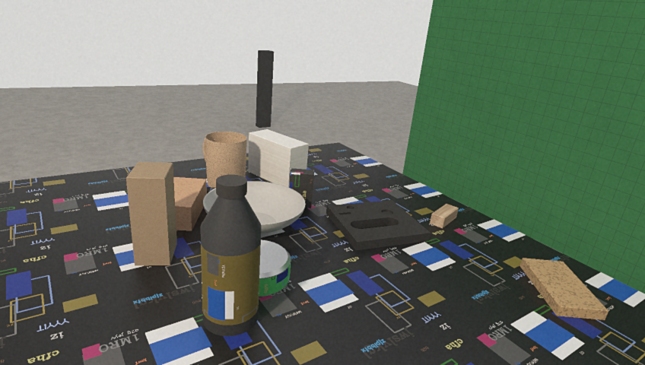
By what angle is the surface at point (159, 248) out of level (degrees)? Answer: 90
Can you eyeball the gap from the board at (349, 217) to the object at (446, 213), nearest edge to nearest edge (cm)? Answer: 4
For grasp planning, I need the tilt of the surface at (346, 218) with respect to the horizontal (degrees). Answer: 2
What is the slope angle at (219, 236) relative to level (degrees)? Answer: 64
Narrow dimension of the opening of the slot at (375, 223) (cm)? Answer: 3
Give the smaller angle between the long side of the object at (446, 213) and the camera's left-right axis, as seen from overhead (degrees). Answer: 51
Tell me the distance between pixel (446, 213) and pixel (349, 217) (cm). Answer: 18
